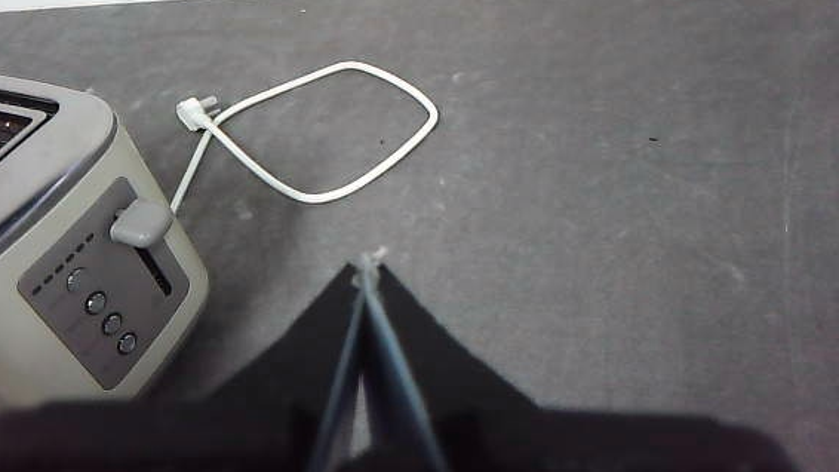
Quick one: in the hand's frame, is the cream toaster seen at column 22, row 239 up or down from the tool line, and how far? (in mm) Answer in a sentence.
For the arm to point straight at the cream toaster seen at column 22, row 239, its up/down shift in the gripper's frame is 94 mm down.
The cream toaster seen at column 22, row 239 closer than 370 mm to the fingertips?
yes
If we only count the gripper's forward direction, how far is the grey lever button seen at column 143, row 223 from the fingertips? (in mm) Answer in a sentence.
Looking down the gripper's axis, the fingertips are behind the grey lever button seen at column 143, row 223 by 225 mm.
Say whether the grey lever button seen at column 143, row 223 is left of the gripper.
yes
